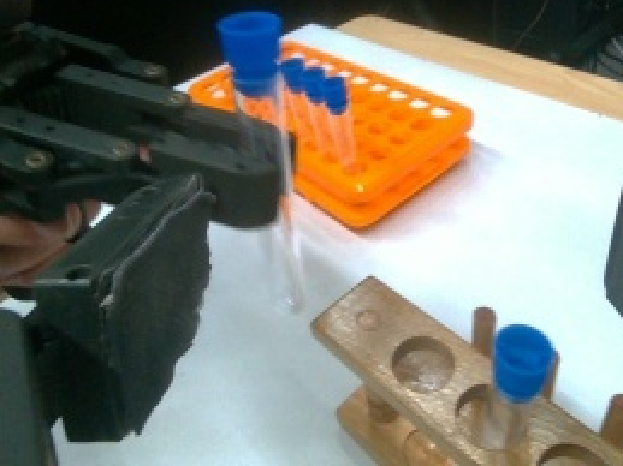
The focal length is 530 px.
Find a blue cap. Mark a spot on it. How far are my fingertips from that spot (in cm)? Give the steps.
Where the fingertips would meet: pixel (396, 207), depth ≈ 11.2 cm
Blue cap: pixel (523, 351), depth ≈ 14.6 cm
Forward = object depth - fingertip depth = 14.6 - 11.2 = 3.4 cm
Right of the fingertips ≈ 3.8 cm
Down from the fingertips ≈ 4.3 cm
Distance = √(forward² + right² + down²) = √(3.4² + 3.8² + 4.3²) = 6.7 cm
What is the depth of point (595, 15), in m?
1.757
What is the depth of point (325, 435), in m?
0.259
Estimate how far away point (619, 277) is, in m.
0.090
